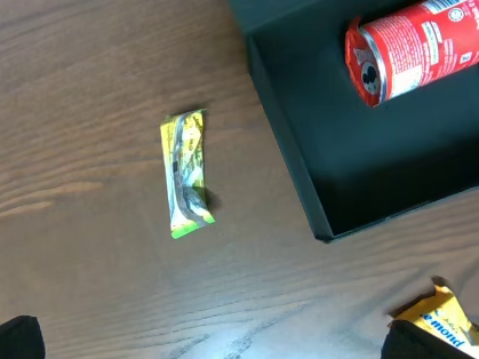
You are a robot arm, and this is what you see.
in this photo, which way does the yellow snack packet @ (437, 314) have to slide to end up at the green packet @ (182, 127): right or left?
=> left
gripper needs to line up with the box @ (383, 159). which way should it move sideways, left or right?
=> right
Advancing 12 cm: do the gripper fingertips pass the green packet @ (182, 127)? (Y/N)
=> N
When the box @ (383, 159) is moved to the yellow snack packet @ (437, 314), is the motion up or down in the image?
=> down
